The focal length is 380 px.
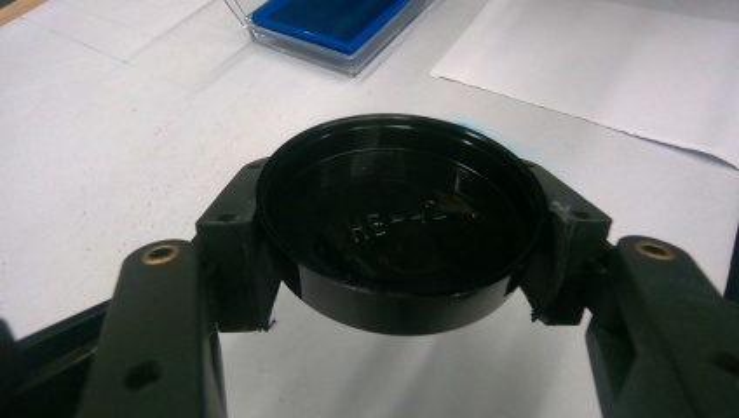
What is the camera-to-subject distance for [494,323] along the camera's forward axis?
0.135m

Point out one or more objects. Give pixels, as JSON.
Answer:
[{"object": "round black cap", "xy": [396, 223]}]

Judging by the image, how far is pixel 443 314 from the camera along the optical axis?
0.238 feet

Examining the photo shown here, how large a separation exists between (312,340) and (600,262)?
99 millimetres

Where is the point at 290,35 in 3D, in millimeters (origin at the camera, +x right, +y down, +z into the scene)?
(-49, -106, 230)

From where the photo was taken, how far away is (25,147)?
0.220 meters

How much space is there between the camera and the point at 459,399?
0.123 meters

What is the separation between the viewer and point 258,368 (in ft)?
0.444

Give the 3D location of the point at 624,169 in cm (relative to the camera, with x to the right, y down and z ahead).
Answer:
(11.2, -1.7, 16.5)

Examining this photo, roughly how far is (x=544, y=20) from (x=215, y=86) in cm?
20.7

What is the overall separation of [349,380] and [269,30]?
209 mm

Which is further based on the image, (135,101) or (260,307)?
(135,101)

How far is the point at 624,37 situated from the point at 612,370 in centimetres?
21.7

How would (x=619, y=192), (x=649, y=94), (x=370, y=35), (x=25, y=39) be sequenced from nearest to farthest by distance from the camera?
(x=619, y=192) → (x=649, y=94) → (x=370, y=35) → (x=25, y=39)

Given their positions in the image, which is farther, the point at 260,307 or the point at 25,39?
the point at 25,39

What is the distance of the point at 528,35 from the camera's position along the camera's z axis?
0.225m

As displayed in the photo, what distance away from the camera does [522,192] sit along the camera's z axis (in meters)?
0.097

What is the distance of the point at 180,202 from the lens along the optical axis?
0.599 feet
